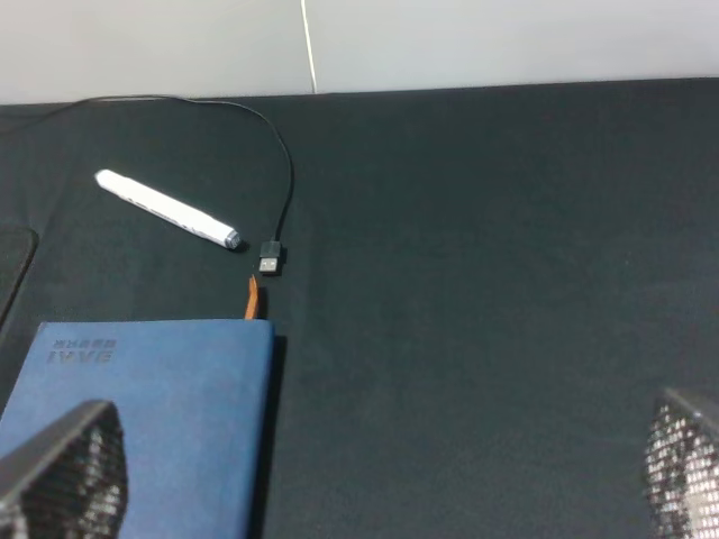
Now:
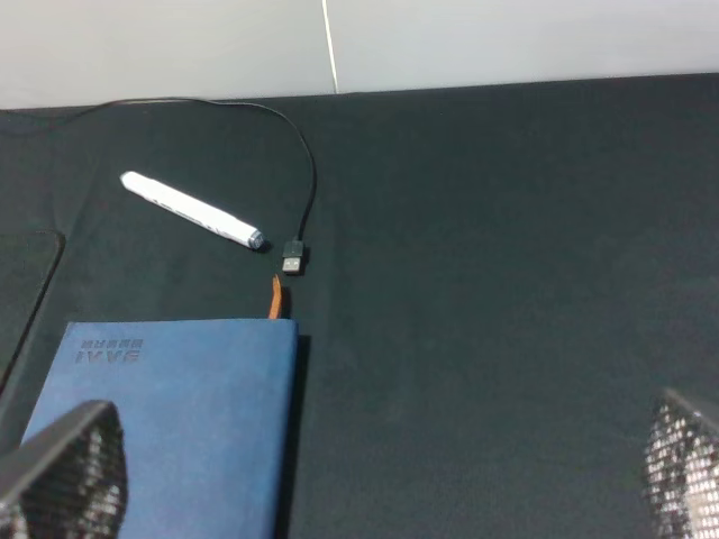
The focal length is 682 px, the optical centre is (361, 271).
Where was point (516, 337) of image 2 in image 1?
[491, 338]
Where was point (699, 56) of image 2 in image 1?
[674, 61]
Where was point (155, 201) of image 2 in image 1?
[130, 200]
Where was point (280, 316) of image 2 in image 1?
[256, 316]
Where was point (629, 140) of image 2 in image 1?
[605, 143]
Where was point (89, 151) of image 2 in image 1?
[63, 148]
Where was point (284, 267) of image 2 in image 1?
[261, 268]
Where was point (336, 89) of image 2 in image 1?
[315, 89]
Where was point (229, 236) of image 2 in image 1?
[206, 236]
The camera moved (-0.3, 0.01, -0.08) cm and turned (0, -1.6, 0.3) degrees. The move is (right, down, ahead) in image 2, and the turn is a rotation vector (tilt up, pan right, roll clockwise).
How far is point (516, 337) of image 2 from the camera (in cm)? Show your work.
Match in image 1: (491, 338)
Lens distortion: small
Without the rotation = (491, 338) rotated by (0, 1.6, -0.3) degrees = (511, 338)
Shift in x = 511 − 516 = -5 px, too small to triangulate
Estimated depth ≈ 45.2 cm
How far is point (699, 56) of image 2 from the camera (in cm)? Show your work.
Match in image 1: (674, 61)
Lens distortion: small
Without the rotation = (674, 61) rotated by (0, 1.6, -0.3) degrees = (696, 56)
Shift in x = 696 − 699 = -3 px, too small to triangulate
Estimated depth ≈ 61.8 cm
